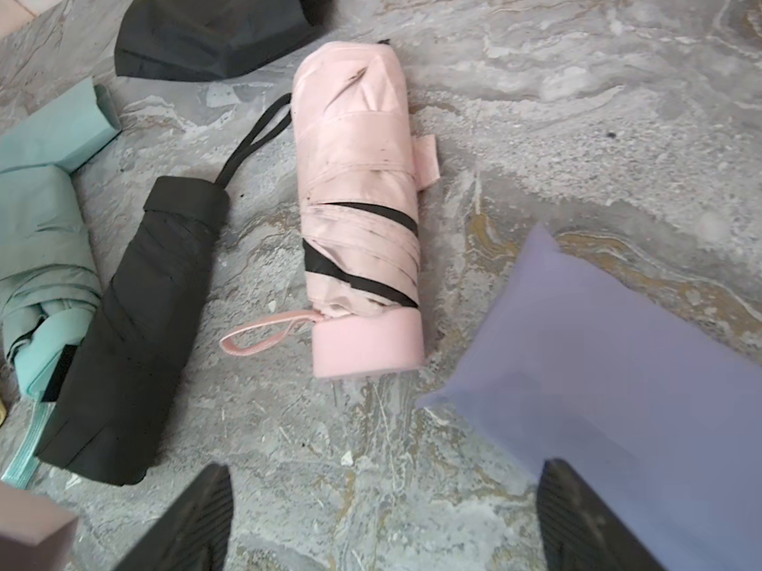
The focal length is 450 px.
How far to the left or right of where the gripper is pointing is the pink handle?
Roughly 42 mm left.

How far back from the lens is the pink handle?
Depth: 212 mm.

